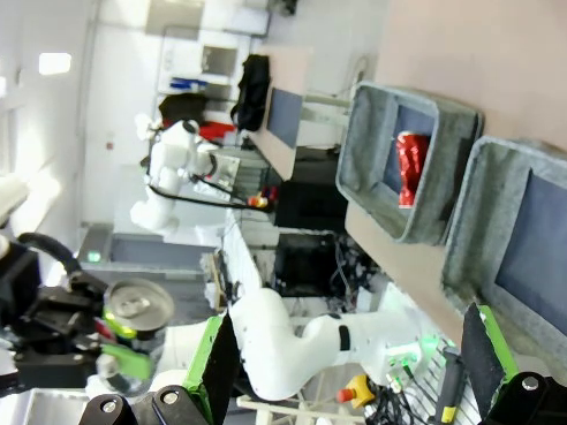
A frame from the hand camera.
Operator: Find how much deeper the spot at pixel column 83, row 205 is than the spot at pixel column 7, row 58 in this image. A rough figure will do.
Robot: 275 centimetres farther.
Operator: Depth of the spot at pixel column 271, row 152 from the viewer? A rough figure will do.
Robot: I'd say 215 centimetres.
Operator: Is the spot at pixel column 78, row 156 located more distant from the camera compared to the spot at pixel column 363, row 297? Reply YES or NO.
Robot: YES
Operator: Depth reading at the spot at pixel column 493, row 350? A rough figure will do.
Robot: The spot at pixel column 493, row 350 sits about 11 centimetres away.
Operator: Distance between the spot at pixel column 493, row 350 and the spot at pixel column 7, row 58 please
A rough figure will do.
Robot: Approximately 364 centimetres.
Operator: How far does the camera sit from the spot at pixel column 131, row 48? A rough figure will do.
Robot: The depth is 510 centimetres.
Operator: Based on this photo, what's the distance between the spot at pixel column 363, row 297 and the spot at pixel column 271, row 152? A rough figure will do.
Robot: My estimate is 118 centimetres.
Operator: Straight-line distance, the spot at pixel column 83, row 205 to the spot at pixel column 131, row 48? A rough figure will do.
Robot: Close to 221 centimetres.
